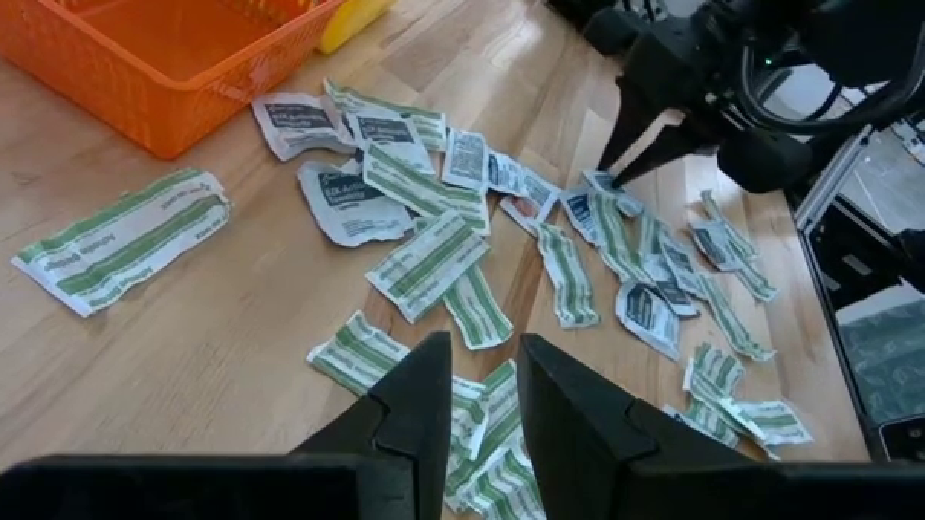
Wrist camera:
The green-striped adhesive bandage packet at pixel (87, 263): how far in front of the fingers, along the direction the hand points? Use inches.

3.3 inches

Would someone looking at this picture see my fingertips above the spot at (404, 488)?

yes

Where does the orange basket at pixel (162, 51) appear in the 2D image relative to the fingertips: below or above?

above

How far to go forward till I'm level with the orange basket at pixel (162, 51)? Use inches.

7.8 inches

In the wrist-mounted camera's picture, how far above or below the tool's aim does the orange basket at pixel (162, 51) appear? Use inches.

3.1 inches up

